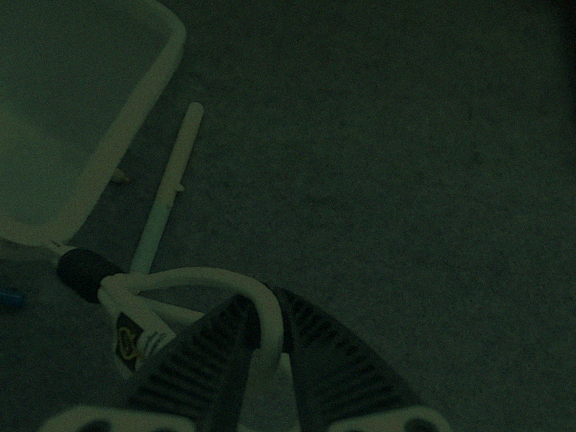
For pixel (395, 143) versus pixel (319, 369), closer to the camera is pixel (319, 369).
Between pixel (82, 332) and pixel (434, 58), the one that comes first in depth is pixel (82, 332).
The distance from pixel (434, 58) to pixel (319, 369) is 32.4 cm.
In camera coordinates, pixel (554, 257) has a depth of 31.6 cm.
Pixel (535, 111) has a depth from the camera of 34.7 cm.
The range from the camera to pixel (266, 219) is 28.9 cm.
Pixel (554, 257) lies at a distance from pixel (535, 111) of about 12.6 cm.
